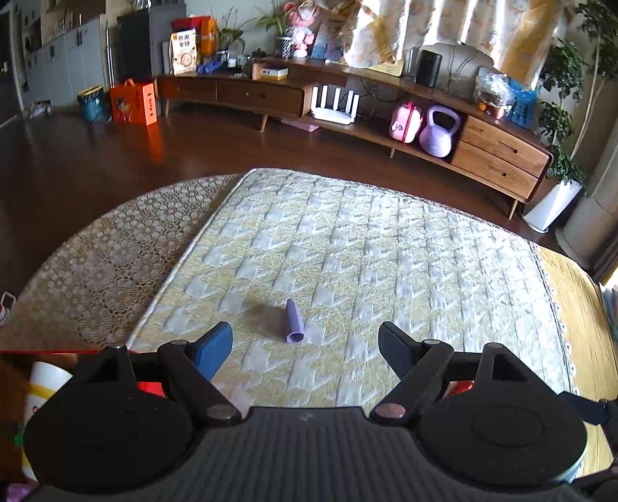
Report the depth value at the spot at pixel (423, 307). In cm, please.
Answer: 30.1
Need depth of the quilted mat at pixel (386, 251) from the camera. In cm, please.
Answer: 35.5
Quick sanity check: the spot at pixel (382, 139) more than 60 centimeters out from the camera? (yes/no)
Answer: yes
Distance from camera to the small lilac tube at pixel (294, 322): does it exceed 10 centimeters? (yes/no)
Answer: yes
